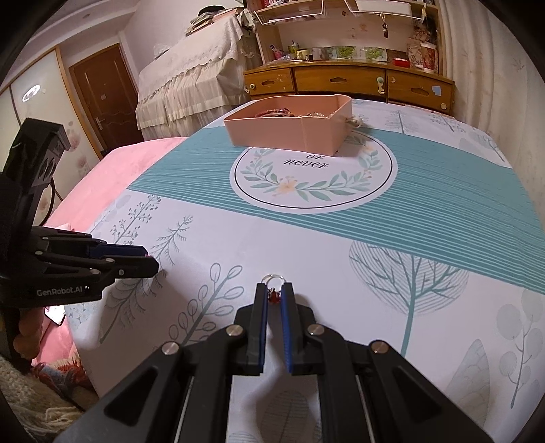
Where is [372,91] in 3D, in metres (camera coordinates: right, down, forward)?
(0.483, -0.695, 0.751)

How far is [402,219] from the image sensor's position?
14.9cm

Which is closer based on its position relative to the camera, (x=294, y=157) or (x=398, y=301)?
(x=398, y=301)

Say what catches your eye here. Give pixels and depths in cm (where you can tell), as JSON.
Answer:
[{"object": "red charm", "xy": [273, 295]}, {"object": "box", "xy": [289, 131], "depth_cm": 23.7}]

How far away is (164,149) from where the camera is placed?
79.3 centimetres

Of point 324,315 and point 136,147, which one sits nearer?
point 324,315

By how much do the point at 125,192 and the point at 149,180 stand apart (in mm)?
63

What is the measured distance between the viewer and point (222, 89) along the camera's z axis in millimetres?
1075

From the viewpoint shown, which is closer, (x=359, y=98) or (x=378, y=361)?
(x=378, y=361)

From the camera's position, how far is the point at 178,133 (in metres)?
1.515

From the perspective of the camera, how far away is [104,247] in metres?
0.141

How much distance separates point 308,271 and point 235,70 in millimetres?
1467

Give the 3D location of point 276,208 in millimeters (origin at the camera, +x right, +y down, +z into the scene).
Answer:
(3, -24, 187)

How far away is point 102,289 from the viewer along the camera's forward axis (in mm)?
97

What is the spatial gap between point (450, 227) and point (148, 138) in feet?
8.393

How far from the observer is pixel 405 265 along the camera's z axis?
0.123m

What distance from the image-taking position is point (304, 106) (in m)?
0.314

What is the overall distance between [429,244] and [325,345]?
4.88 inches
